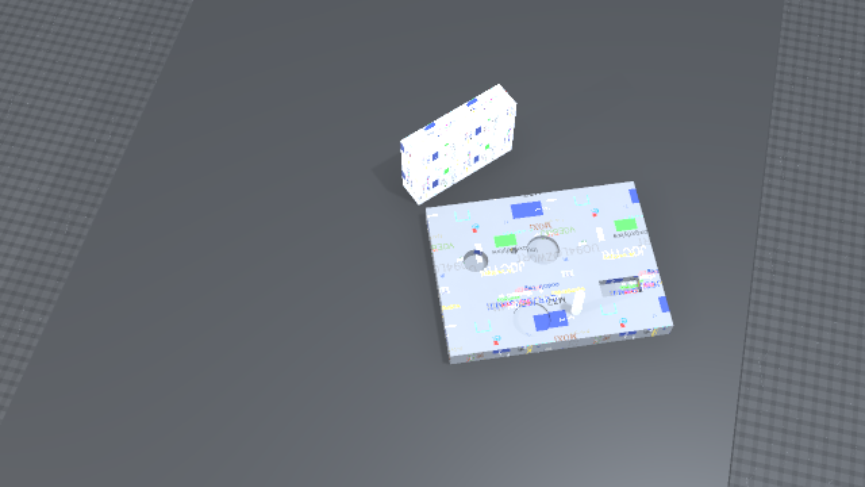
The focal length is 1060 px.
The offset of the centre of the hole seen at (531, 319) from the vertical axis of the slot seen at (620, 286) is 4 in.
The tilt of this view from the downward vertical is 28 degrees.
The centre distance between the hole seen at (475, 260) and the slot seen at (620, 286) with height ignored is 6 in.
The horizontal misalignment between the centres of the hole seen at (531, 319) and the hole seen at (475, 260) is 3 in.
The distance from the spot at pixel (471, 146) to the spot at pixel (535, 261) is 5 in.
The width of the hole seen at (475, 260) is 1 in.
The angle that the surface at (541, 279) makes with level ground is 0 degrees.
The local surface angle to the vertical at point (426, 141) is 90 degrees.
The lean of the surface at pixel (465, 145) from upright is 0 degrees.
